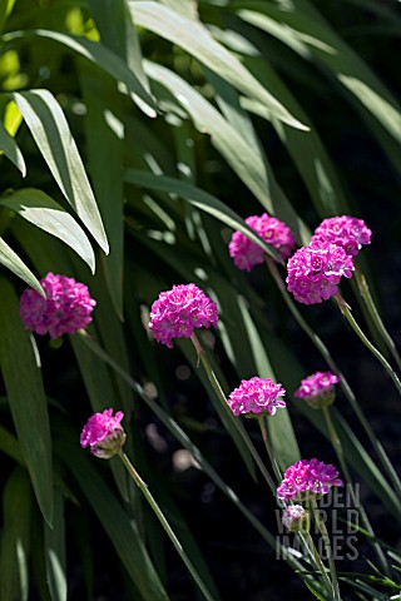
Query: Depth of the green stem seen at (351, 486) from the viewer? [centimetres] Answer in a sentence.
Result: Its depth is about 53.9 centimeters.
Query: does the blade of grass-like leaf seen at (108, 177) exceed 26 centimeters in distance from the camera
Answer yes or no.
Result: yes
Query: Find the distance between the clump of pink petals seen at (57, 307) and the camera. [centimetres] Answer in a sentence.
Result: The camera is 51.5 centimeters from the clump of pink petals seen at (57, 307).
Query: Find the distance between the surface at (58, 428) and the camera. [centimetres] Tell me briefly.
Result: About 60.2 centimeters from the camera.
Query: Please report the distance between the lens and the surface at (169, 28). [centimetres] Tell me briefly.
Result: Somewhere near 59.9 centimeters.
